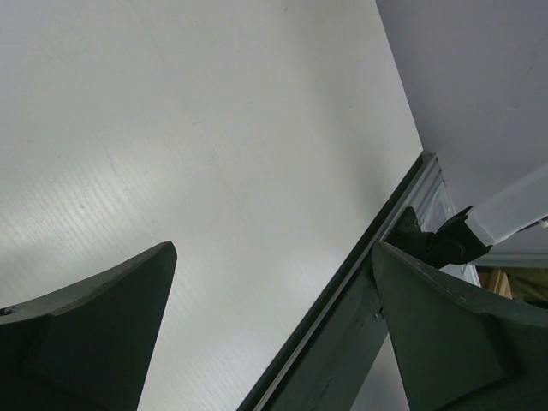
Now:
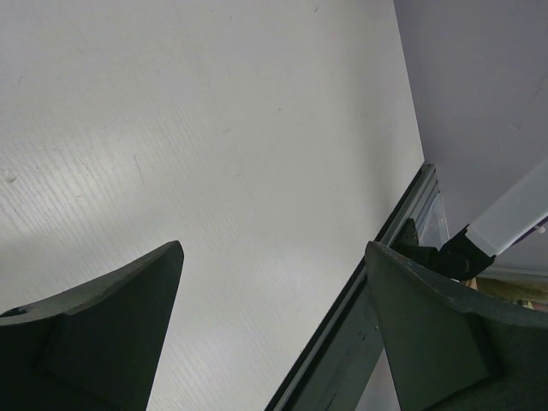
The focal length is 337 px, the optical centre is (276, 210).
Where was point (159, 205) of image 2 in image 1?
[134, 193]
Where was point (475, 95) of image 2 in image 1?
[466, 80]
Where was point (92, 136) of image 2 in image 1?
[67, 132]
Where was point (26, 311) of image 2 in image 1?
on the gripper
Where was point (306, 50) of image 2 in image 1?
[278, 49]
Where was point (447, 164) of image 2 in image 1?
[447, 153]
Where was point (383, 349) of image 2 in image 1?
[387, 342]
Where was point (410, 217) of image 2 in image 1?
[409, 205]
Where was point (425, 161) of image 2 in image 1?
[425, 151]
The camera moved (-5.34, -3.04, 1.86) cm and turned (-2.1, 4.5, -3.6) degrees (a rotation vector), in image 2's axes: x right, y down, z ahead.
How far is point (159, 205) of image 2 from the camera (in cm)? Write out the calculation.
In image 1: (134, 193)
Lens distortion: small
Without the rotation = (134, 193) rotated by (2.1, -4.5, 3.6) degrees = (103, 170)
Parallax in x = 103 - 159 = -56 px
Pixels from centre = 103 - 276 = -173 px
Depth = (focal length · move right - pixels from centre · move ahead) / parallax = (337 · (-5.34) - (-173) · 1.86) / (-56) = (-1799.58 - (-321.78)) / (-56) = -1477.8 / (-56) = 26.4 cm
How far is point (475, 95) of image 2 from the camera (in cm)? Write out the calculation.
In image 1: (466, 80)
Lens distortion: small
Without the rotation = (466, 80) rotated by (2.1, -4.5, 3.6) degrees = (443, 82)
Parallax in x = 443 - 475 = -32 px
Pixels from centre = 443 - 276 = 167 px
Depth = (focal length · move right - pixels from centre · move ahead) / parallax = (337 · (-5.34) - 167 · 1.86) / (-32) = (-1799.58 - 310.62) / (-32) = -2110.2 / (-32) = 65.9 cm
